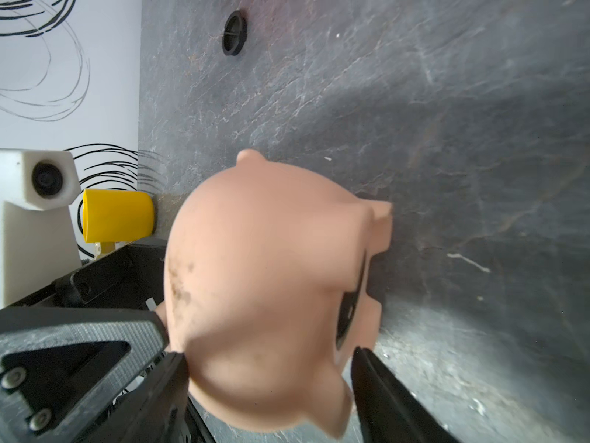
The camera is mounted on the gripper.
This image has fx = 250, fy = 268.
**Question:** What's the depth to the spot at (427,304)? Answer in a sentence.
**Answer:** The camera sees the spot at (427,304) at a depth of 5.0 in.

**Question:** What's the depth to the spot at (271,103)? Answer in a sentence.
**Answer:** The camera sees the spot at (271,103) at a depth of 8.0 in.

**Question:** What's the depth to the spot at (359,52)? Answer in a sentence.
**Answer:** The camera sees the spot at (359,52) at a depth of 5.9 in.

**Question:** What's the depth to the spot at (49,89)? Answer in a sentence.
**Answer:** The camera sees the spot at (49,89) at a depth of 16.8 in.

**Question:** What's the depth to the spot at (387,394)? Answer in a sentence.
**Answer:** The camera sees the spot at (387,394) at a depth of 2.8 in.

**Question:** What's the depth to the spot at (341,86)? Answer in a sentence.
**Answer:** The camera sees the spot at (341,86) at a depth of 6.3 in.

